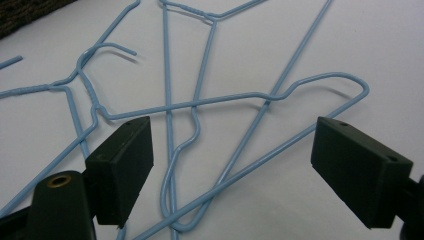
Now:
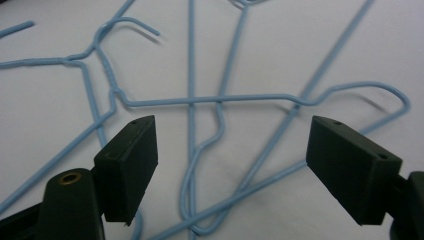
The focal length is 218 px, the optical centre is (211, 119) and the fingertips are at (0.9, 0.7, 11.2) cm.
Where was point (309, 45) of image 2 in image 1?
[275, 48]
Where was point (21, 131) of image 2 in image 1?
[8, 153]
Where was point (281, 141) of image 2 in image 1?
[255, 136]
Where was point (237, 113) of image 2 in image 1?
[212, 115]
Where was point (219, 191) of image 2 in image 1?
[198, 188]
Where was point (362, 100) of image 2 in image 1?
[327, 90]
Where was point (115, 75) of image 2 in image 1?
[96, 94]
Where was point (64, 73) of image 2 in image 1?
[50, 98]
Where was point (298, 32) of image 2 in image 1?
[264, 39]
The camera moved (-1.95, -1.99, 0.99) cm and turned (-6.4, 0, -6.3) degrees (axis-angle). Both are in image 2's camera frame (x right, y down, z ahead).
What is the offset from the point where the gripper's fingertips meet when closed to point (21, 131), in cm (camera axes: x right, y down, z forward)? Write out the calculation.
Same point in image 1: (8, 153)
Lens distortion: small
With the camera's turn undone = (8, 153) rotated by (6.4, 0, 6.3) degrees = (8, 106)
Parallax in y = 106 - 131 = -25 px
Pixels from centre = 106 - 119 = -13 px
Depth = (focal length * move down - pixels from centre * move ahead) / parallax = (218 * (-1.99) - (-13) * 0.99) / (-25) = (-433.82 - (-12.87)) / (-25) = -420.95 / (-25) = 16.8 cm
Right of the camera ~ -14.8 cm
Down from the camera ~ 0.9 cm
Offset = (right, down, depth) - fingertips = (-14.8, 0.9, 16.8) - (0.9, 0.7, 11.2) = (-15.7, 0.2, 5.6) cm
Is that point where the fingertips would close? no
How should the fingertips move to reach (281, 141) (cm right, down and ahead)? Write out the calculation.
Same point in image 1: (255, 136)
Lens distortion: small
With the camera's turn undone = (255, 136) rotated by (6.4, 0, 6.3) degrees = (254, 116)
Parallax in x = 254 - 281 = -27 px
Pixels from centre = 254 - 211 = 43 px
Depth = (focal length * move right - pixels from centre * move ahead) / parallax = (218 * (-1.95) - 43 * 0.99) / (-27) = (-425.1 - 42.57) / (-27) = -467.67 / (-27) = 17.3 cm
Right of the camera = (x - centre x) * depth / focal length = (281 - 211) * 17.3 / 218 = 5.6 cm
Down from the camera = (y - centre y) * depth / focal length = (141 - 119) * 17.3 / 218 = 1.7 cm
Offset = (right, down, depth) - fingertips = (5.6, 1.7, 17.3) - (0.9, 0.7, 11.2) = (4.7, 1.0, 6.1) cm
Is that point where the fingertips would close? no
